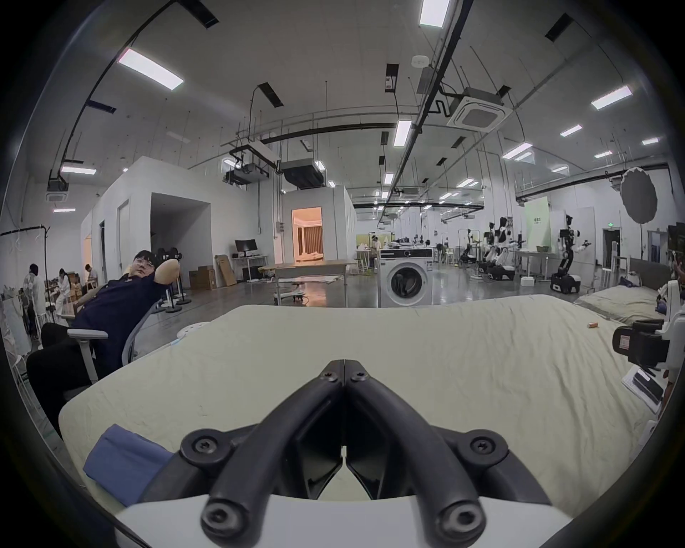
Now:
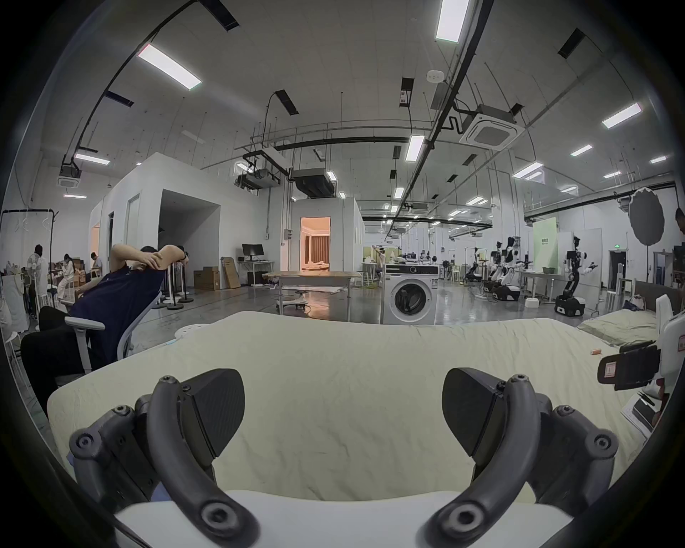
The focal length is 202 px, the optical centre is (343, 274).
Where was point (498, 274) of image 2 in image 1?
[492, 254]
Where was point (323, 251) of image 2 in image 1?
[316, 242]
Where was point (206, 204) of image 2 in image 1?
[196, 203]
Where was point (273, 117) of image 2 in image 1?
[258, 111]
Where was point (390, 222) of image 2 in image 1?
[381, 208]
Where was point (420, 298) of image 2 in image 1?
[416, 282]
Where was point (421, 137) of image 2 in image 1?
[408, 122]
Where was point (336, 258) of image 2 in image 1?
[330, 247]
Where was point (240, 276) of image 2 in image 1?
[235, 273]
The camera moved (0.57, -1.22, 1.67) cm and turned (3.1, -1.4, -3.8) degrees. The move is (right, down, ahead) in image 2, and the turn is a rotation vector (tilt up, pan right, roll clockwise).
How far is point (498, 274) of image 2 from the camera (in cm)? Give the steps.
Match in image 1: (492, 254)
Lens distortion: too large to triangulate
Depth by eye ≈ 441.6 cm
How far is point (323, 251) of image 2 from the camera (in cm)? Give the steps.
Match in image 1: (316, 242)
Lens distortion: small
Corrected for the turn = (316, 242) rotated by (-3.1, 1.4, 3.8) degrees = (323, 252)
Parallax in y = 252 - 251 = 1 px, too small to triangulate
Depth by eye ≈ 739.1 cm
